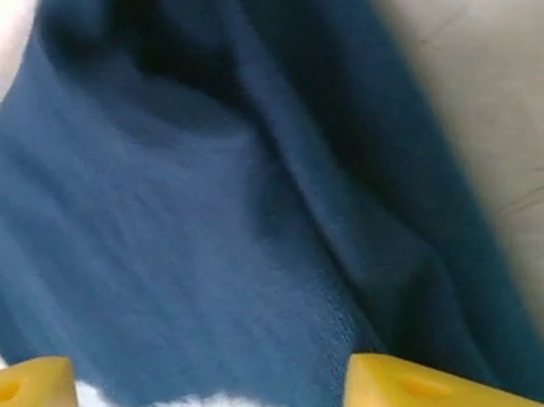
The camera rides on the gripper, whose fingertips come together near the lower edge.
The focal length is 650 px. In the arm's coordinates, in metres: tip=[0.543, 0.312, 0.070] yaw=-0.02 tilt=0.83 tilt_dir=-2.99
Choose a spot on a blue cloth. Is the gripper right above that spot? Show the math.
Blue cloth: at (210, 199)
Where the gripper would land: (311, 303)
Gap right in the picture ≈ -0.022 m
Gap up in the picture ≈ 0.010 m
Picture right, in the arm's axes = (cos(yaw), sin(yaw)) = (cos(-0.02), sin(-0.02)) = (1.000, -0.020)
Picture up, in the arm's axes = (-sin(yaw), cos(yaw)) = (0.020, 1.000)
Move = gap right * picture right + gap up * picture up = -0.022 * (1.000, -0.020) + 0.010 * (0.020, 1.000) = (-0.022, 0.010) m
Goal = tip + move = (0.543, 0.312) + (-0.022, 0.010) = (0.521, 0.322) m
Distance to move = sqrt((-0.022)^2 + 0.010^2) = 0.024 m
Lined up (within 0.02 m)? 0.024 >= 0.02, so no
